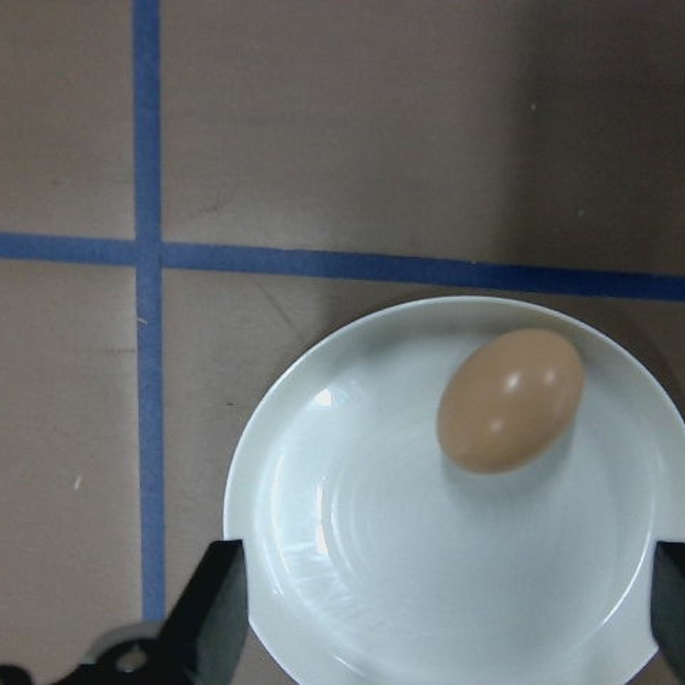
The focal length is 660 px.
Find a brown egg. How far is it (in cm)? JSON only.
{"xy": [513, 396], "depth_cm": 22.8}
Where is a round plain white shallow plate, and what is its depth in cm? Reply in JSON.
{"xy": [406, 570], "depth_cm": 26.9}
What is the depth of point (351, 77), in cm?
23.4
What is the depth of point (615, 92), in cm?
23.3
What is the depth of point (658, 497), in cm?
25.5
